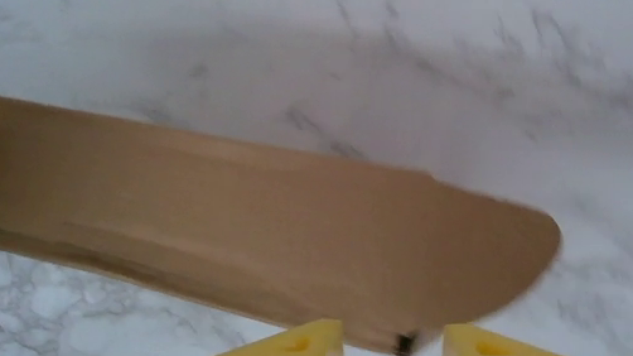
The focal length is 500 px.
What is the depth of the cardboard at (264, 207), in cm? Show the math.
Actual size ~ 5.6 cm
Edges: (243, 313), (277, 148)
Size in the image = sqrt((277 - 243)**2 + (313 - 148)**2) = 168 px
Distance = focal length * actual size / size in the image = 500 * 5.6 / 168 = 16.7 cm
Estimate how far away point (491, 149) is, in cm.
31.8
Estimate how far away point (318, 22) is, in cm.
36.0
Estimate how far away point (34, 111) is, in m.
0.198
